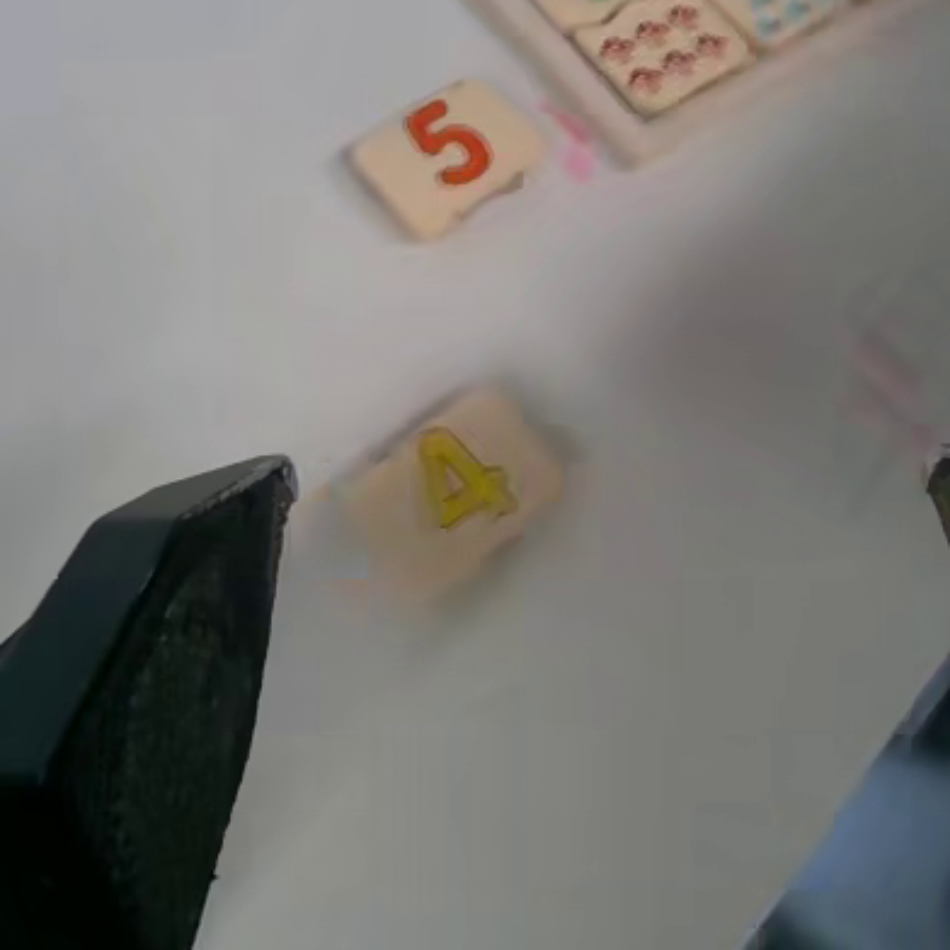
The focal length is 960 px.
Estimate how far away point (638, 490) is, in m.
0.185
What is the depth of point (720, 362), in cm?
19.9
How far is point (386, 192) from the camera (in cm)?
19.8
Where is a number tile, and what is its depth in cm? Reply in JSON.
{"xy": [461, 488], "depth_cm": 17.9}
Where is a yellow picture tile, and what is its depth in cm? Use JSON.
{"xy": [461, 149], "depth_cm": 20.5}
